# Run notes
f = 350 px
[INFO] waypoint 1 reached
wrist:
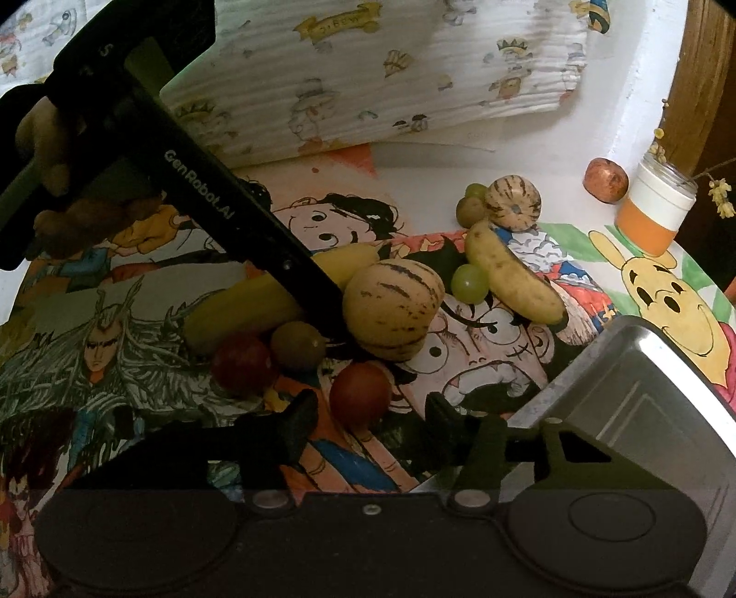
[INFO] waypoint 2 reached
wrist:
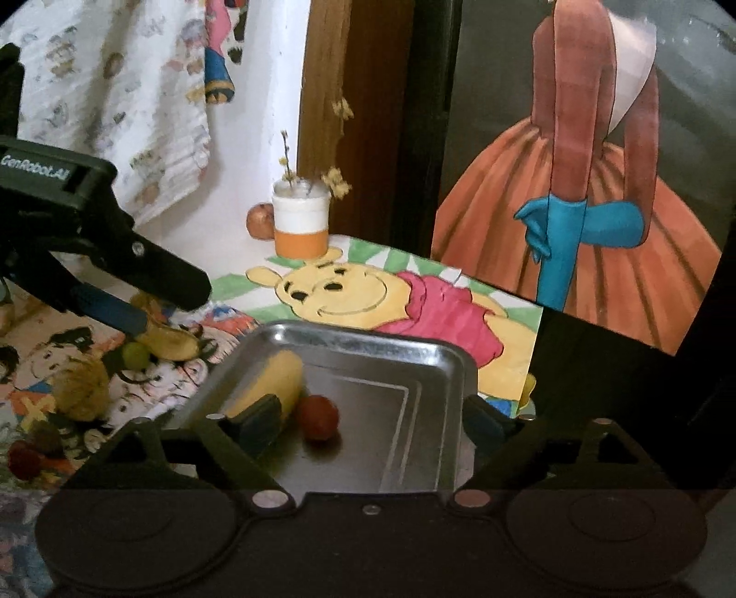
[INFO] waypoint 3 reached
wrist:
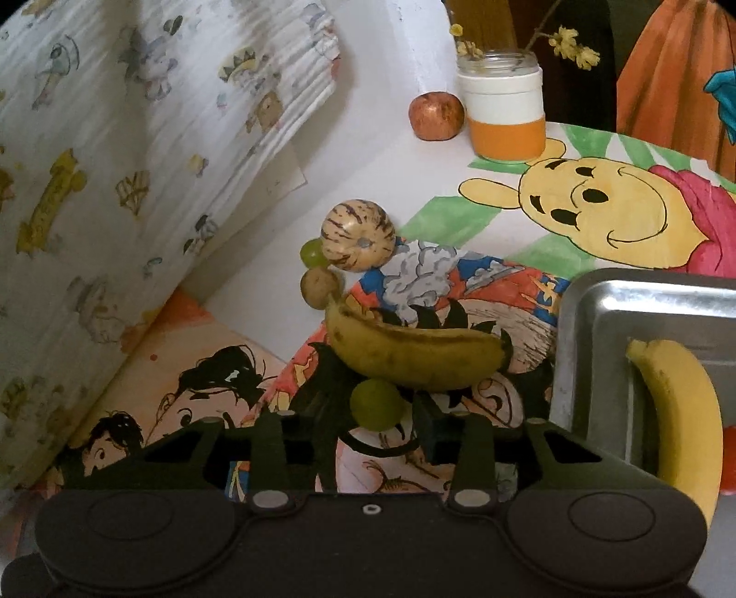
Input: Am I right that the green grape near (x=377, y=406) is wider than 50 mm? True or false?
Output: false
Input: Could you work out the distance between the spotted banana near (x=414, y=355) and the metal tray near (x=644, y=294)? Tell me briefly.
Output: roughly 137 mm
